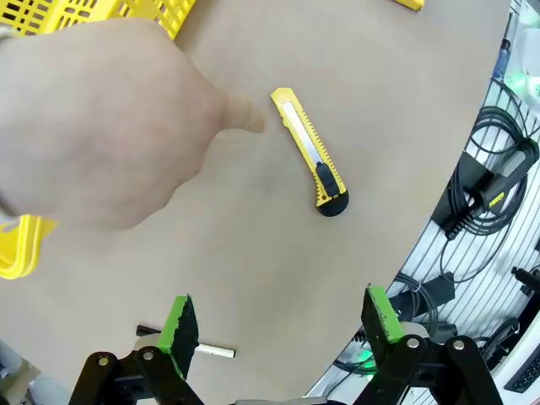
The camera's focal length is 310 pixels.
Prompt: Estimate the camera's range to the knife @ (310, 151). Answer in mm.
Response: 311 millimeters.

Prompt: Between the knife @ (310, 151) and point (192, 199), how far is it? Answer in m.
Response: 0.138 meters.

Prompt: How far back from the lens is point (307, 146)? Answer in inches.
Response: 12.2 inches.

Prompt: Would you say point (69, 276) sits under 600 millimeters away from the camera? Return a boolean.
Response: True

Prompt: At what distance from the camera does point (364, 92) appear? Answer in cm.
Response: 30.2 centimeters.

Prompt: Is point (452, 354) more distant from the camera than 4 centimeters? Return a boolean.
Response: True

